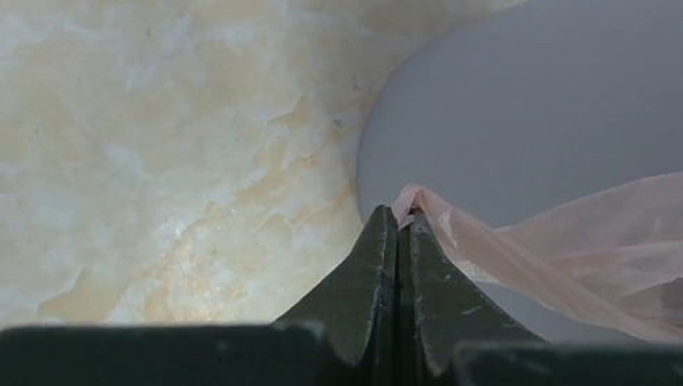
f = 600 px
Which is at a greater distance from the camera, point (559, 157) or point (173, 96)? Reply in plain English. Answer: It would be point (173, 96).
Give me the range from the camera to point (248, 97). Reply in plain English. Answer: 13.5 in or so.
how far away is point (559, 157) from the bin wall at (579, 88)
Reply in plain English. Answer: I'd say 0.9 in.
